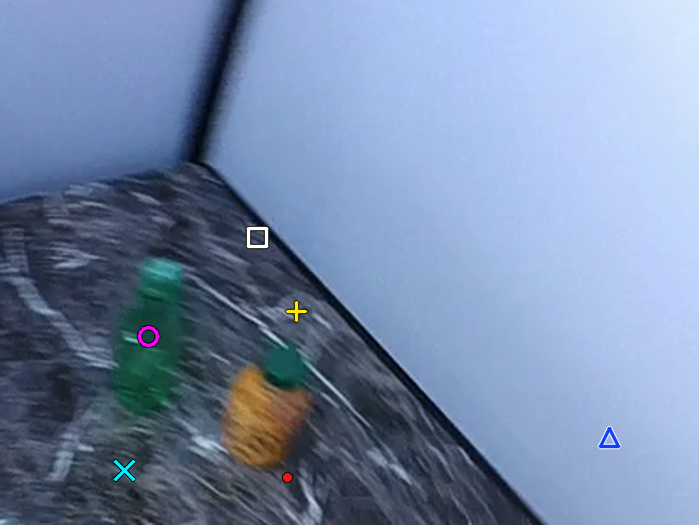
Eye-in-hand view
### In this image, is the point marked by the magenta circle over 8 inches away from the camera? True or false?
true

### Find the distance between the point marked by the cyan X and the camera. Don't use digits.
twenty inches

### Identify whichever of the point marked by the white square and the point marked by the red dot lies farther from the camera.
the point marked by the white square

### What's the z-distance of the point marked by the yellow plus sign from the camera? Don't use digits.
twenty-nine inches

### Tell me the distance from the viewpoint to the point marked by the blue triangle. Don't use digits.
twenty-two inches

